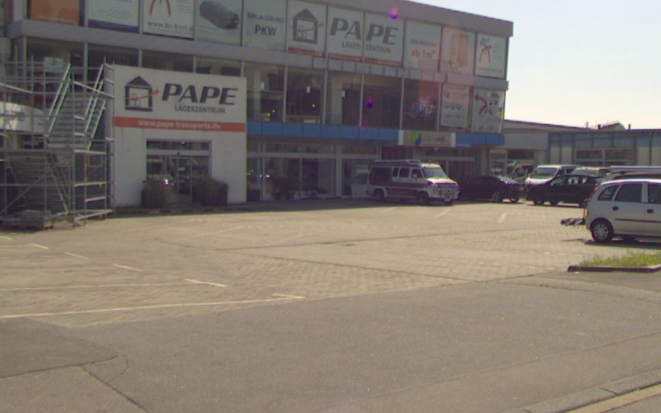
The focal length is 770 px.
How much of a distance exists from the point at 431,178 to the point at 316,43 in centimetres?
879

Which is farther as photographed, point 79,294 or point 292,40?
point 292,40

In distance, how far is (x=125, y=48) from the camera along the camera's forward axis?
32.6 meters

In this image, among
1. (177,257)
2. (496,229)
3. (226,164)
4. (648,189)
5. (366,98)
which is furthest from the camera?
(366,98)

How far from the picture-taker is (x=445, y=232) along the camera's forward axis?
23.9 metres

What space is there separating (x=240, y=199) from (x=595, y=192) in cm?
1857

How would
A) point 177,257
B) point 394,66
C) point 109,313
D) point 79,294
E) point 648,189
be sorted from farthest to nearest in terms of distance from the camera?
point 394,66, point 648,189, point 177,257, point 79,294, point 109,313

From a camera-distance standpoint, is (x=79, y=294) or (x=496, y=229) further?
(x=496, y=229)

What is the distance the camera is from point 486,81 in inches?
1885

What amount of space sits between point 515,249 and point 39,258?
10.5 m

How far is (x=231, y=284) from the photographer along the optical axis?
1242 cm

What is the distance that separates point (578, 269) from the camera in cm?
1327

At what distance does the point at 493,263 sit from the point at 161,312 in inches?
294

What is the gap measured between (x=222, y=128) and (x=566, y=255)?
21.1 meters

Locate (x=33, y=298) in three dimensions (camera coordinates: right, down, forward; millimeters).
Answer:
(-4191, 1241, 10967)

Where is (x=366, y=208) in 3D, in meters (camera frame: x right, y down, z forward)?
(1.69, 0.08, 35.94)

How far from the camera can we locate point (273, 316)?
26.8 feet

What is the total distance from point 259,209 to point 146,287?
22043mm

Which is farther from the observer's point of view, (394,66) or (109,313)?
(394,66)

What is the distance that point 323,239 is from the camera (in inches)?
841

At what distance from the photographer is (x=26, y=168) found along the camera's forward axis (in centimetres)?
2504

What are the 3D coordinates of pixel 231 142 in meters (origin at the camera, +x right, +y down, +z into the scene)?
(-4.44, -2.77, 34.78)

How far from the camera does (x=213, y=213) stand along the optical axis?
32.3m
